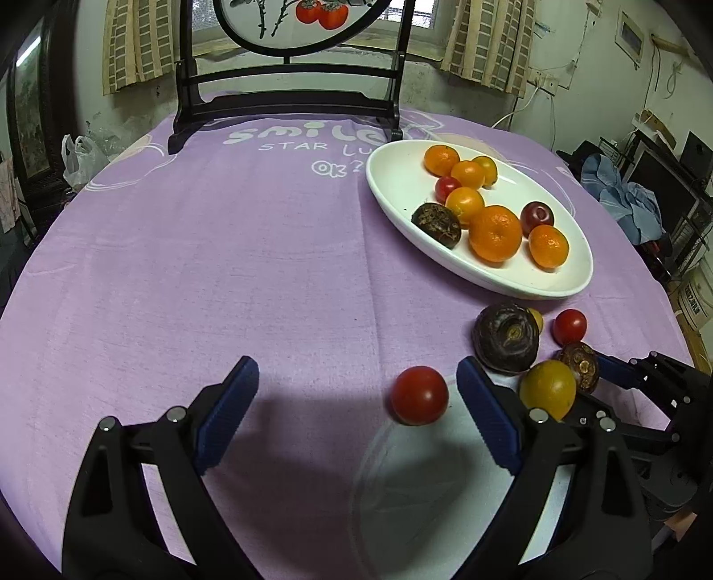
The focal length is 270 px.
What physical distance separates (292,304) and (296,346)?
0.029 metres

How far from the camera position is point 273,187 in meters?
0.246

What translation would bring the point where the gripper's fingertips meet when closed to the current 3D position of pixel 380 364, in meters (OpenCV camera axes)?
(0.014, 0.011, 0.020)

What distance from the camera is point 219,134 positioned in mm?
342

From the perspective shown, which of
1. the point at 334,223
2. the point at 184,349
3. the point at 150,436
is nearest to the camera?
the point at 150,436

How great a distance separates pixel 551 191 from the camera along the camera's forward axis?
13.02 inches

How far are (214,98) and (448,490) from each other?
0.547 meters

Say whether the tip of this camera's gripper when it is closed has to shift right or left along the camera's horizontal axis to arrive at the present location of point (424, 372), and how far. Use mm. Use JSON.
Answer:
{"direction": "right", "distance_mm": 35}

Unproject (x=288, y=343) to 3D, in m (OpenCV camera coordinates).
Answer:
(-0.039, 0.034, 0.151)

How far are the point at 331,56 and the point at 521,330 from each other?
103.4 centimetres

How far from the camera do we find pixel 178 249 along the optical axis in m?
0.183

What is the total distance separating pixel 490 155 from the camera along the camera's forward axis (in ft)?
1.195

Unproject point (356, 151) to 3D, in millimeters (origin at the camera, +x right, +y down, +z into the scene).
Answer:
(0, -164, 314)

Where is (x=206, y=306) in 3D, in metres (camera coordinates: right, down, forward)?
(-0.096, 0.015, 0.158)

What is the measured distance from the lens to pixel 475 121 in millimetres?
921

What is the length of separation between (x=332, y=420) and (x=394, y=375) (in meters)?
0.043

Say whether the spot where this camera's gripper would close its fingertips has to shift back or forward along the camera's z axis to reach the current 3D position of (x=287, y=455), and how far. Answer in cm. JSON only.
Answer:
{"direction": "back", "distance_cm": 1.8}

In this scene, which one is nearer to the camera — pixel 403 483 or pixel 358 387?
pixel 403 483

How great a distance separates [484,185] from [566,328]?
0.211m

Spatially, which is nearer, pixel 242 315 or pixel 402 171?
pixel 242 315

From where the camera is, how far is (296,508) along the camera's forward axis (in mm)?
95

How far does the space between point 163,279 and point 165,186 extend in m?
0.147

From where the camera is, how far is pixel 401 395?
12.4 centimetres

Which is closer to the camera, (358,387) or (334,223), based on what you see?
(358,387)

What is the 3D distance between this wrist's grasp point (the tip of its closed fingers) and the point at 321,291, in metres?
0.060

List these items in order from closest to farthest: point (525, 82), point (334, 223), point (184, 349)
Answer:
point (184, 349), point (334, 223), point (525, 82)

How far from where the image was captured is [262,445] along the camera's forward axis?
4.46 inches
